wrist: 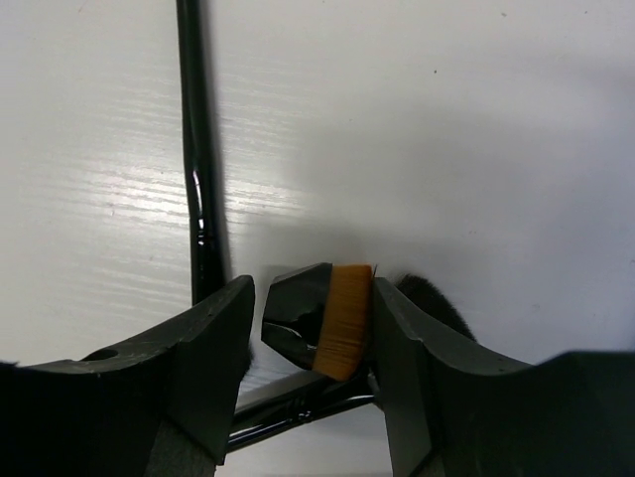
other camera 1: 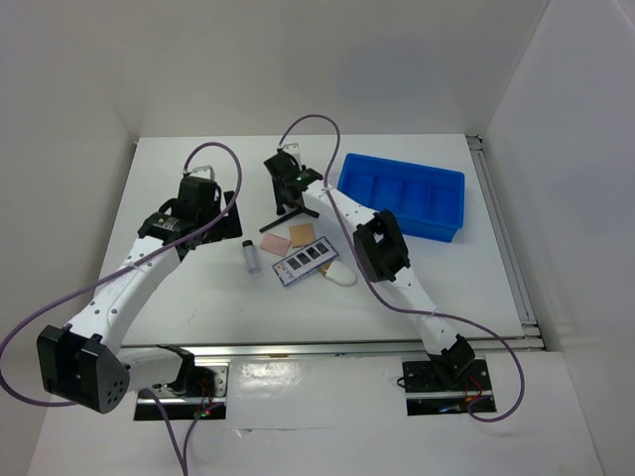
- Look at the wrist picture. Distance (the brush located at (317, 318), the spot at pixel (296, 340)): 1.1 cm
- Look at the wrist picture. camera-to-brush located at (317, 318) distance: 13.9 cm
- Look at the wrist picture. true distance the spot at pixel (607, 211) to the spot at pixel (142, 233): 19.2 cm
